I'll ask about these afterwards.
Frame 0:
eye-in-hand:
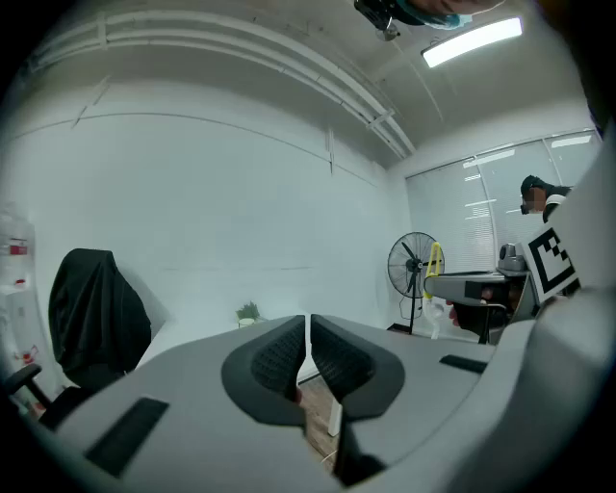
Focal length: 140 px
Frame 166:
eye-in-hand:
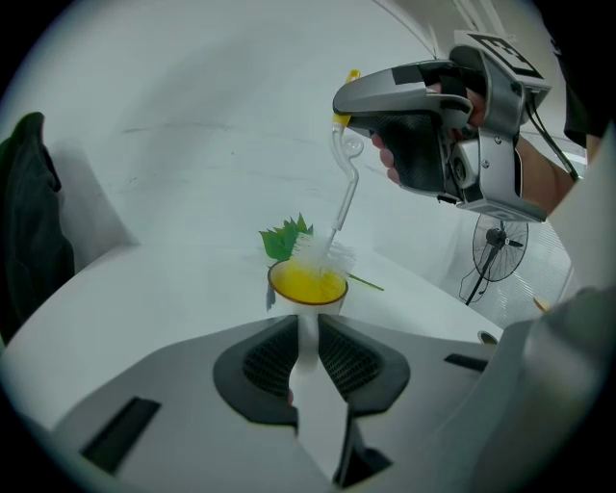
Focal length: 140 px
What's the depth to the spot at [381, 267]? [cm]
46.2
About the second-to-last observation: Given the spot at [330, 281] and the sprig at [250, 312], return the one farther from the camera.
spot at [330, 281]
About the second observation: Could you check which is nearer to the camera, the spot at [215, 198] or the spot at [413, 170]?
spot at [413, 170]
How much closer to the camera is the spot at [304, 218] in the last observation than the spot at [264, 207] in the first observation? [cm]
58.4
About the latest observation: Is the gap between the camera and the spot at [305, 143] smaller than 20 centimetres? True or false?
False.
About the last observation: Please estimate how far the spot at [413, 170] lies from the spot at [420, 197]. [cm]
71.6
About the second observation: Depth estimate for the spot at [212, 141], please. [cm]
27.0
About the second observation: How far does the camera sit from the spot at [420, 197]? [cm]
61.2
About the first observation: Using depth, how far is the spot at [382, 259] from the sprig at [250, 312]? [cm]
178.7
